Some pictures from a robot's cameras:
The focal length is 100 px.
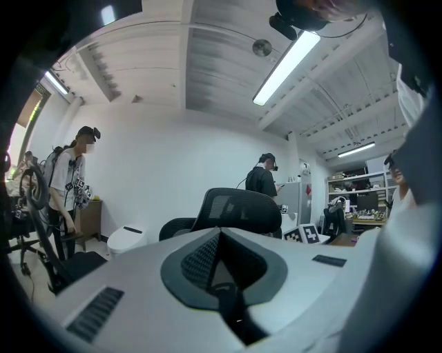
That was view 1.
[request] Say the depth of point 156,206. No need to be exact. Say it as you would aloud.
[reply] Seven feet.
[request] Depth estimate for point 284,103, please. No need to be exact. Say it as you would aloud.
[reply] Seven feet.
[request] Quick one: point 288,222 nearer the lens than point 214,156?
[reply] Yes.
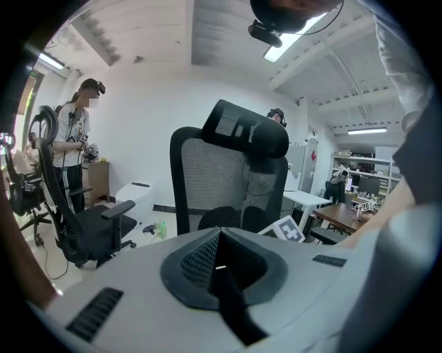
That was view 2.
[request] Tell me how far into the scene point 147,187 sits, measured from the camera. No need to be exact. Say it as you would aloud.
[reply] Seven feet.
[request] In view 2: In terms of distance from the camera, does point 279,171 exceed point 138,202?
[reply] No.
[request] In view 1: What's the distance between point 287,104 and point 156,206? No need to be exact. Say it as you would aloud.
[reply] Thirteen feet.
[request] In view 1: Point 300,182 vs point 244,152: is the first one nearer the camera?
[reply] Yes.
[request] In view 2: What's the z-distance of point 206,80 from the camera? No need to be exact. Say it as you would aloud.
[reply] Seven feet.
